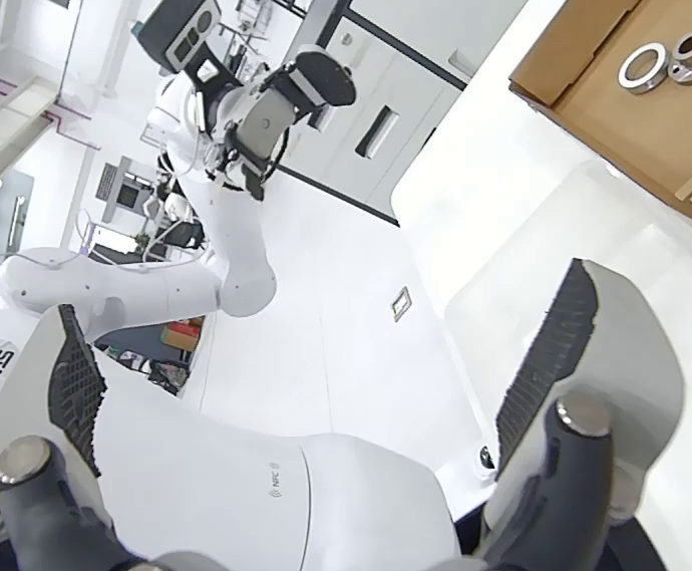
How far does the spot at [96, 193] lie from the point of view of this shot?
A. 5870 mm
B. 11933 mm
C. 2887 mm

A. 5870 mm

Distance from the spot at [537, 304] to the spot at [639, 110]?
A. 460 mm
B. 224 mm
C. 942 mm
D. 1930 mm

B. 224 mm

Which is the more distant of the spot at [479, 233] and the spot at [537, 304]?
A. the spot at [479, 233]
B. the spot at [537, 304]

A. the spot at [479, 233]

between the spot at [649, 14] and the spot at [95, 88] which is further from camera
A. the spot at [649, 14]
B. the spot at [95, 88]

B. the spot at [95, 88]

